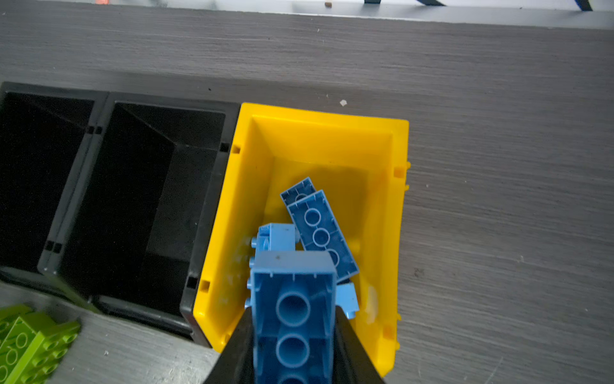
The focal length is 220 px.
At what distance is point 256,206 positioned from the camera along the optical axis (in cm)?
19.5

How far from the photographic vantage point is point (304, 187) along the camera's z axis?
0.663ft

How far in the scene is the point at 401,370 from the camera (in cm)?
18.3

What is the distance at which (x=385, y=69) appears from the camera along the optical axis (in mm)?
248

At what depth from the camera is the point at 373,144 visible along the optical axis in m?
0.163

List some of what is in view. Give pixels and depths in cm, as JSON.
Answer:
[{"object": "blue brick", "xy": [292, 276], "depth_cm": 8.0}]

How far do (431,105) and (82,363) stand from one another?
44.7 centimetres

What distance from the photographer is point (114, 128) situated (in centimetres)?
18.2

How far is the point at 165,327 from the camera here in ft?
0.576

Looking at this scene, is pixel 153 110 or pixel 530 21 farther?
pixel 530 21

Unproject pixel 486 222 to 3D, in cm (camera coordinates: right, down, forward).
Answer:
(17.6, 2.5, 19.9)

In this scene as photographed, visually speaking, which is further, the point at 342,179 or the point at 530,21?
the point at 530,21

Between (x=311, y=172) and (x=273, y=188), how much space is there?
1.69 inches

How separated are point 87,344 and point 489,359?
15.10 inches

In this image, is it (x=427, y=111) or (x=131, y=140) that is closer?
(x=131, y=140)

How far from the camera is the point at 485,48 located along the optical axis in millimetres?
239

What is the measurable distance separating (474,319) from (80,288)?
32.7cm

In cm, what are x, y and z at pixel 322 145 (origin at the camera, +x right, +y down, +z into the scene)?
(2.1, -3.8, 18.3)
